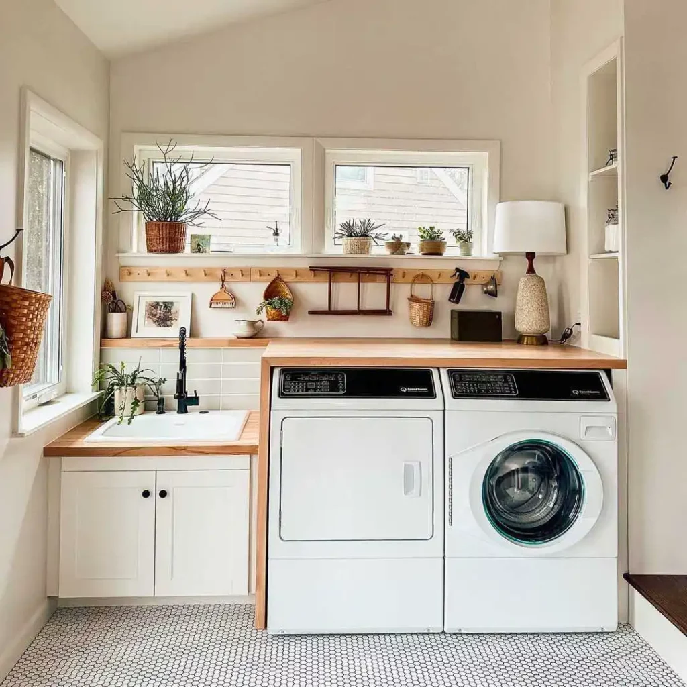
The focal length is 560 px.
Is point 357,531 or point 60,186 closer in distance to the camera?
point 357,531

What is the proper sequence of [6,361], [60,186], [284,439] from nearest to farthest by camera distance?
[6,361] < [284,439] < [60,186]

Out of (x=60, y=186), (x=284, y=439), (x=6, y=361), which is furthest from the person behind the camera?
(x=60, y=186)

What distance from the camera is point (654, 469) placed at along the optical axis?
219 cm

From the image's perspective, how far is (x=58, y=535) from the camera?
7.30 ft

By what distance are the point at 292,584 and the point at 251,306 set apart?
1424 millimetres

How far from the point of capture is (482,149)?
2.95 m

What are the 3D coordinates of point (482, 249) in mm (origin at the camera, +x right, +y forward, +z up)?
(743, 3021, 502)

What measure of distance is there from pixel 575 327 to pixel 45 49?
2535mm

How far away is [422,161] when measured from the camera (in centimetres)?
304

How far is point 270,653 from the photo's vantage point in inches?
79.9

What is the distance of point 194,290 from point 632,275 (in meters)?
2.05

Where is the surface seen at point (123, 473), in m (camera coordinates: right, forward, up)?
(-0.88, 2.24, -0.52)

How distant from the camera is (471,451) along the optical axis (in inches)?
82.2

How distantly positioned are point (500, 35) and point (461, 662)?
2.94 metres

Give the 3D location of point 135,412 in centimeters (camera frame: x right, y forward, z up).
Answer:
(-99, 269, -33)

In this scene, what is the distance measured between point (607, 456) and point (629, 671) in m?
0.73

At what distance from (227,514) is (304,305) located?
117 centimetres

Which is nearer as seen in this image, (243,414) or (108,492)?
(108,492)

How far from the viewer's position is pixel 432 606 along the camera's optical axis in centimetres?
212

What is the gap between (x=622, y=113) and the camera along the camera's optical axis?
7.25 ft

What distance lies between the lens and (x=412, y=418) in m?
2.11

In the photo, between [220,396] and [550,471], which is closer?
[550,471]
